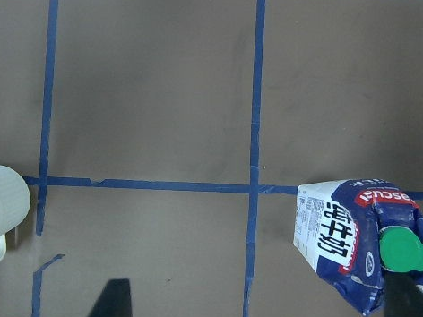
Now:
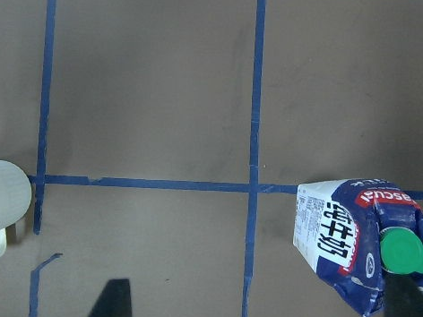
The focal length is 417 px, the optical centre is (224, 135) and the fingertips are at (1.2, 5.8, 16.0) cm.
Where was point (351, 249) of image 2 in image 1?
[351, 249]
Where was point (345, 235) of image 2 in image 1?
[345, 235]
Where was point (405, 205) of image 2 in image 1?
[404, 204]
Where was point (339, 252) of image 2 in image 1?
[338, 251]
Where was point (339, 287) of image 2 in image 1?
[339, 285]
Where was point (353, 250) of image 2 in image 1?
[353, 249]
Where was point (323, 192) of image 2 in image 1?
[322, 193]
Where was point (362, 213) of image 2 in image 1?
[361, 212]
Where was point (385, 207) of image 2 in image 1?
[384, 206]
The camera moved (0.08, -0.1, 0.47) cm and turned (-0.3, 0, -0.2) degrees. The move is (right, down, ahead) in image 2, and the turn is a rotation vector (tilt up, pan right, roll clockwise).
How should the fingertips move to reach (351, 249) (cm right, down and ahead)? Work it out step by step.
Same point in image 1: (351, 249)
Lens distortion: small
With the camera's turn undone = (351, 249) rotated by (0.3, 0, 0.2) degrees = (350, 247)
Parallax in y = 247 - 249 = -2 px, too small to triangulate
Depth: about 31.1 cm
Right of the camera = (x - centre x) * depth / focal length = (351 - 224) * 31.1 / 417 = 9.5 cm
Down from the camera = (y - centre y) * depth / focal length = (249 - 135) * 31.1 / 417 = 8.5 cm
From the fingertips = (right, down, depth) - fingertips = (9.5, 8.5, 31.1) - (1.2, 5.8, 16.0) = (8.3, 2.7, 15.1) cm
Between the fingers? no
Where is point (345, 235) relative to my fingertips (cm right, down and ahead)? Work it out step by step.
Same point in image 1: (345, 235)
Lens distortion: small
With the camera's turn undone = (345, 235) rotated by (0.3, 0, 0.2) degrees = (345, 233)
Parallax in y = 233 - 235 = -2 px, too small to triangulate
Depth: about 32.1 cm
Right of the camera = (x - centre x) * depth / focal length = (345 - 224) * 32.1 / 417 = 9.3 cm
Down from the camera = (y - centre y) * depth / focal length = (235 - 135) * 32.1 / 417 = 7.7 cm
From the fingertips = (right, down, depth) - fingertips = (9.3, 7.7, 32.1) - (1.2, 5.8, 16.0) = (8.1, 1.9, 16.1) cm
Between the fingers? no
